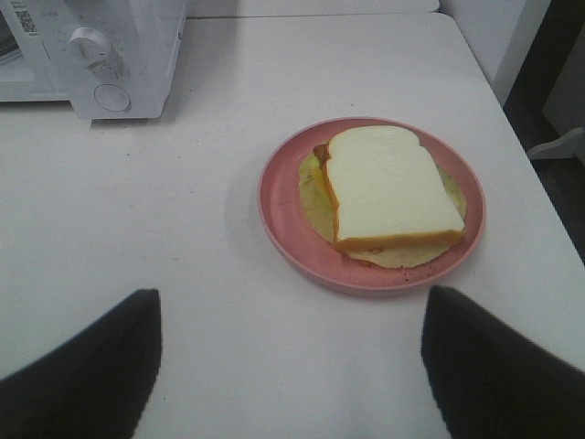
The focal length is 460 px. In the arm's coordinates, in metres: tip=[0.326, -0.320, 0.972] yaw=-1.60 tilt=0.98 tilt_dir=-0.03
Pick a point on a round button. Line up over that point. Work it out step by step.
Round button: pixel (112, 98)
Where the gripper would land: below the image
Offset right in the image ≈ -0.185 m
Offset up in the image ≈ 0.333 m
Image right, in the arm's axes = (cos(yaw), sin(yaw)) = (cos(-1.60), sin(-1.60)) = (-0.029, -1.000)
Image up, in the arm's axes = (-sin(yaw), cos(yaw)) = (1.000, -0.029)
Move = offset right · image right + offset up · image up = -0.185 · (-0.029, -1.000) + 0.333 · (1.000, -0.029) = (0.338, 0.175) m
Target = tip + move = (0.326, -0.320) + (0.338, 0.175) = (0.664, -0.145) m
Distance to move = √(0.338² + 0.175²) = 0.381 m
Lined up to begin with (within 0.02 m)? 0.381 ≥ 0.02, so no
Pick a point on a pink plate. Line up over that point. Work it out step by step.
Pink plate: pixel (287, 226)
Where the gripper would land: below the image
Offset right in the image ≈ 0.002 m
Offset up in the image ≈ 0.188 m
Image right, in the arm's axes = (cos(yaw), sin(yaw)) = (cos(-1.60), sin(-1.60)) = (-0.029, -1.000)
Image up, in the arm's axes = (-sin(yaw), cos(yaw)) = (1.000, -0.029)
Move = offset right · image right + offset up · image up = 0.002 · (-0.029, -1.000) + 0.188 · (1.000, -0.029) = (0.188, -0.007) m
Target = tip + move = (0.326, -0.320) + (0.188, -0.007) = (0.514, -0.327) m
Distance to move = √(0.188² + (-0.007)²) = 0.188 m
Lined up to begin with (within 0.02 m)? 0.188 ≥ 0.02, so no
